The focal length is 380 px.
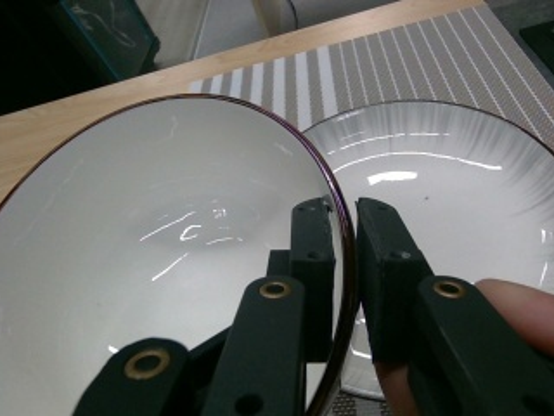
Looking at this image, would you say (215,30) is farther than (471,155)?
Yes

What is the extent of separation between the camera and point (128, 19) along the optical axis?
71.20 inches

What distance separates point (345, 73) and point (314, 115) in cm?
5.7

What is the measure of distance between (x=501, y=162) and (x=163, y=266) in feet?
0.63

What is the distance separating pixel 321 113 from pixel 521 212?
173 mm

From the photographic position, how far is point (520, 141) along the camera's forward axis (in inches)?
7.79

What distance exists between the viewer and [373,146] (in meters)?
0.25

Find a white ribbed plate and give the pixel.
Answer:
(471, 198)

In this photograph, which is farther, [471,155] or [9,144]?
[9,144]

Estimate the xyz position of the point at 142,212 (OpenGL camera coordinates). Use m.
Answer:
(-0.063, -0.002, -0.185)

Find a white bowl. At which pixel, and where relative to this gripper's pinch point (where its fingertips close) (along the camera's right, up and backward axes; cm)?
[142, 260], offset (-8.2, -1.8, -7.2)

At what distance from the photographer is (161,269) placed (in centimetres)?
18.2

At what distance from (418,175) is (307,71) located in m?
0.18

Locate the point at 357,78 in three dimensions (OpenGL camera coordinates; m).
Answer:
(0.071, 0.113, -0.324)

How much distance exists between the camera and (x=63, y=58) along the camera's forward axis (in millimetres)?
1339

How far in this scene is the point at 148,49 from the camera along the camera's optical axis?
1884 mm

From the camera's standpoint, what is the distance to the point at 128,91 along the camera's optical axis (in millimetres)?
445

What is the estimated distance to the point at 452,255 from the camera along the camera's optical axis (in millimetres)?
196

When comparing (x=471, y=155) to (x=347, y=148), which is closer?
(x=471, y=155)
